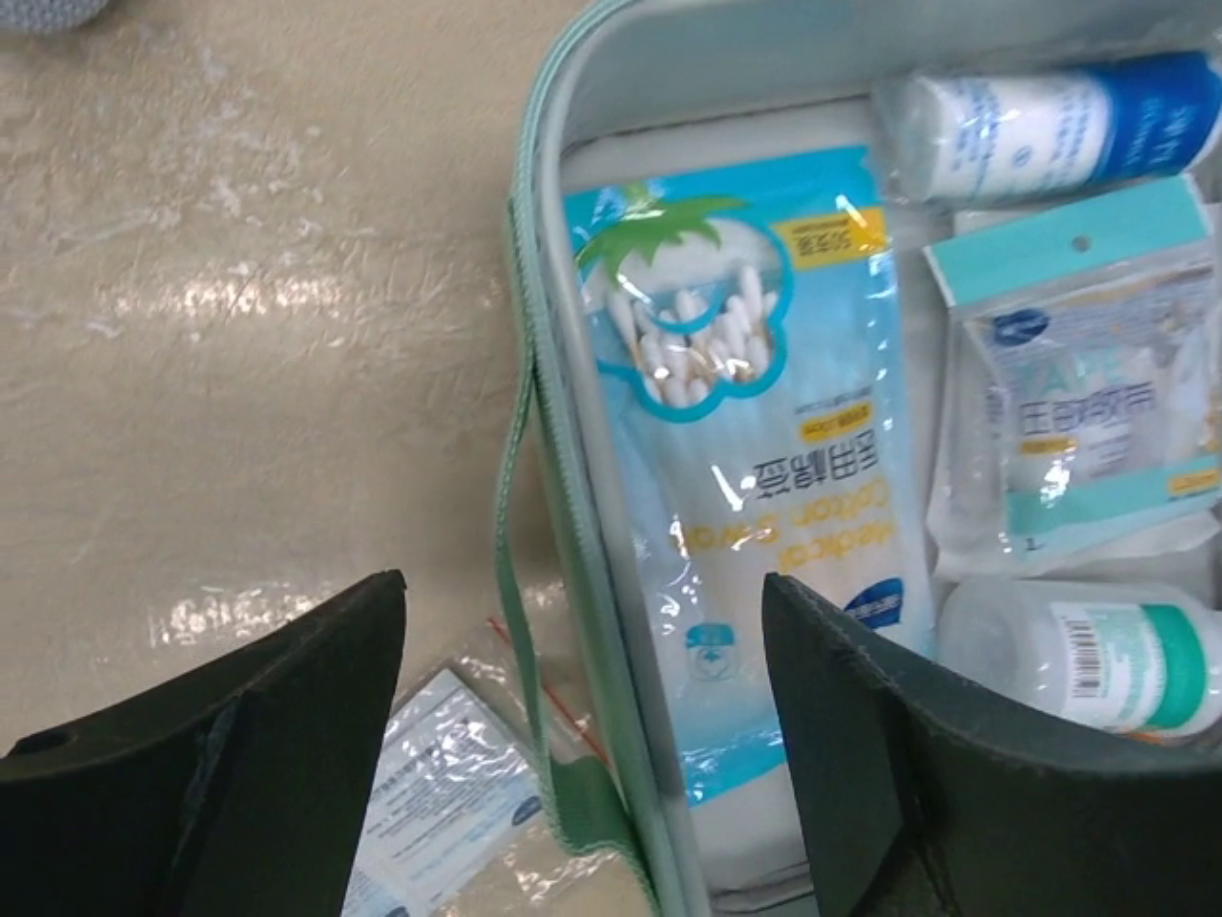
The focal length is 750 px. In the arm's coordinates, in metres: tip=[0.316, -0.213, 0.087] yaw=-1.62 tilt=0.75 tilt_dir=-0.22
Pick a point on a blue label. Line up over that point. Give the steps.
Blue label: pixel (1165, 94)
Where the gripper would land: (582, 587)
Gap right in the image ≈ 0.155 m
Gap up in the image ≈ 0.116 m
Image right, in the arm's axes = (cos(yaw), sin(yaw)) = (cos(-1.62), sin(-1.62)) = (-0.049, -0.999)
Image up, in the arm's axes = (-sin(yaw), cos(yaw)) = (0.999, -0.049)
Move = gap right × image right + gap up × image up = 0.155 × (-0.049, -0.999) + 0.116 × (0.999, -0.049) = (0.108, -0.161) m
Goal = tip + move = (0.316, -0.213) + (0.108, -0.161) = (0.424, -0.374) m
Length of the move = √(0.108² + (-0.161)²) = 0.194 m
Lined up before moving (within 0.02 m)? 0.194 ≥ 0.02, so no
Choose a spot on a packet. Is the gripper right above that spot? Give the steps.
Packet: pixel (1079, 419)
Where the gripper would land: (582, 587)
Gap right in the image ≈ 0.142 m
Gap up in the image ≈ 0.032 m
Image right, in the arm's axes = (cos(yaw), sin(yaw)) = (cos(-1.62), sin(-1.62)) = (-0.049, -0.999)
Image up, in the arm's axes = (-sin(yaw), cos(yaw)) = (0.999, -0.049)
Move = gap right × image right + gap up × image up = 0.142 × (-0.049, -0.999) + 0.032 × (0.999, -0.049) = (0.025, -0.143) m
Goal = tip + move = (0.316, -0.213) + (0.025, -0.143) = (0.341, -0.356) m
Length of the move = √(0.025² + (-0.143)²) = 0.145 m
Lined up (within 0.02 m)? 0.145 ≥ 0.02, so no
